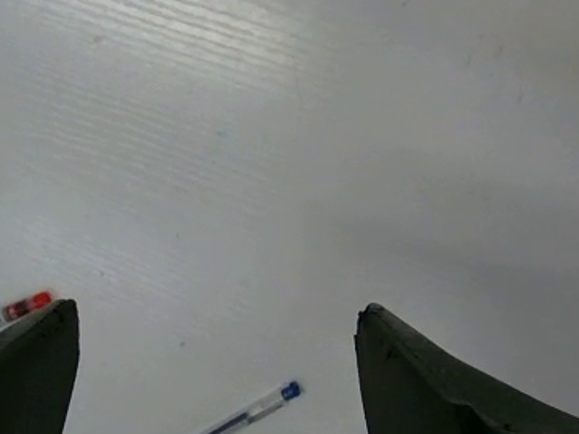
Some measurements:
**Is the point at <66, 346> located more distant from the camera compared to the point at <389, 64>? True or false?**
False.

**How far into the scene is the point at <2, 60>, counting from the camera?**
326 millimetres.

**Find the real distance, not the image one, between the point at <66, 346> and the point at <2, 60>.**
245 millimetres.

